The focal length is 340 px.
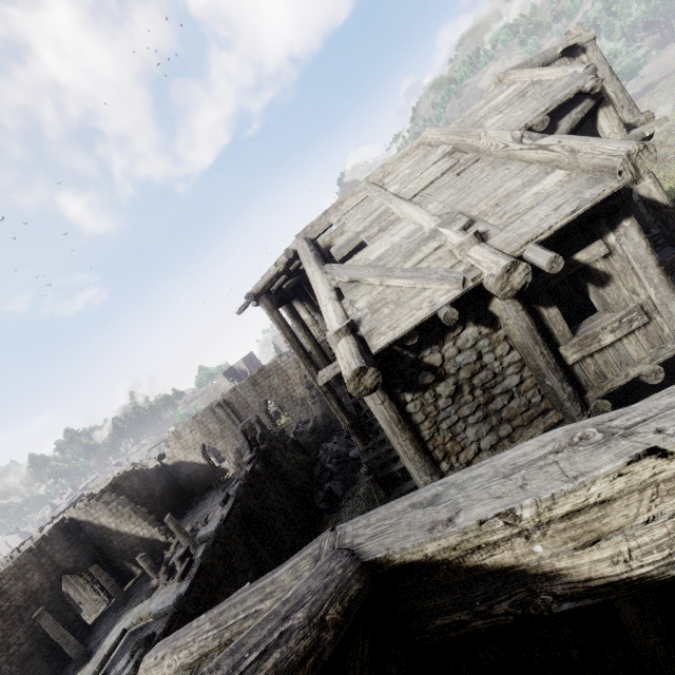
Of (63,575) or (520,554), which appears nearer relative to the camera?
(520,554)

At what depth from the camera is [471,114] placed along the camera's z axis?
887 centimetres

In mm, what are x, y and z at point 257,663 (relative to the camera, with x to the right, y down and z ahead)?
(-308, 1263, 1306)

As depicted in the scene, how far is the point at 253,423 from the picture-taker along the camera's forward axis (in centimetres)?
1700

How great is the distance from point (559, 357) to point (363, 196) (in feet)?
21.1

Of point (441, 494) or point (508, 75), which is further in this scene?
point (508, 75)

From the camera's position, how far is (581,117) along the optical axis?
711cm

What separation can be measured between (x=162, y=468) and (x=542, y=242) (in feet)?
129

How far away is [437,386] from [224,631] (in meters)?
4.34

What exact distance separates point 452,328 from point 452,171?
3939 mm

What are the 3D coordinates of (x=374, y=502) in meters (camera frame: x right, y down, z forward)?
(1.55, 6.81, 13.93)

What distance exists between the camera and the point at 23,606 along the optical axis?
2081 centimetres

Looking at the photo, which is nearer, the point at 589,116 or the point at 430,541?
the point at 430,541

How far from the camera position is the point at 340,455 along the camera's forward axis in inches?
786

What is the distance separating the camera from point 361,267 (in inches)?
272

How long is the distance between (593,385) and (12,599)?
32.2m

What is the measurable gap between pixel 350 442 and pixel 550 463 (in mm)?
19227

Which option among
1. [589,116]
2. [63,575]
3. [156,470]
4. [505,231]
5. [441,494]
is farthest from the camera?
[156,470]

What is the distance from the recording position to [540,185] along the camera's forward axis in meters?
5.51

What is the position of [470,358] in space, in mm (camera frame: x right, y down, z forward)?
(2250, 347, 5691)

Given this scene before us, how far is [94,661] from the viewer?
17891mm

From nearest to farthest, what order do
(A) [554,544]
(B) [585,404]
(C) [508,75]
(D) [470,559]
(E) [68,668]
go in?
(A) [554,544]
(D) [470,559]
(B) [585,404]
(C) [508,75]
(E) [68,668]

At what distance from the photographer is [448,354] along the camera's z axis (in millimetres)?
5715
